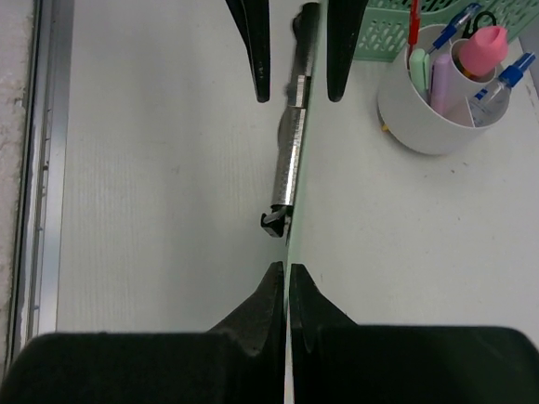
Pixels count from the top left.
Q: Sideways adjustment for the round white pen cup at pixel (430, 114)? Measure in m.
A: Right: 0.167 meters.
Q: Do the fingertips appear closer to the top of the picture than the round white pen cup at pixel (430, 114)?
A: No.
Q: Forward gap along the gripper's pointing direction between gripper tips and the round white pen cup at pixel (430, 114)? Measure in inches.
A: 11.2 inches.
